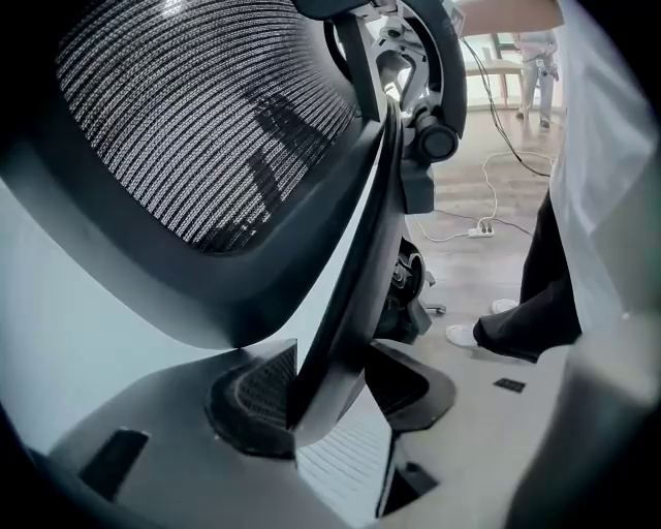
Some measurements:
How far is the surface at column 435, row 174 from where the picture was taken?
Roughly 115 cm.
Distance between the surface at column 448, row 310 and the surface at column 464, row 318 please
Roughly 10 cm.
For this photo, is the surface at column 455, row 208 or the surface at column 460, row 275 closer to the camera?
The surface at column 460, row 275.
Which is nearer to us in this shot, the surface at column 436, row 294 or the surface at column 464, row 318?
The surface at column 464, row 318.
What's the as-the-crow-flies distance from the surface at column 436, row 236 to the surface at column 455, row 208?
Roughly 29 cm.
I wonder if the surface at column 448, row 310 is further away from the camera than the surface at column 436, row 236. True or false?
False.
What is the distance between the surface at column 436, row 294 and the surface at column 460, row 275, measured point to point?
Roughly 19 cm.
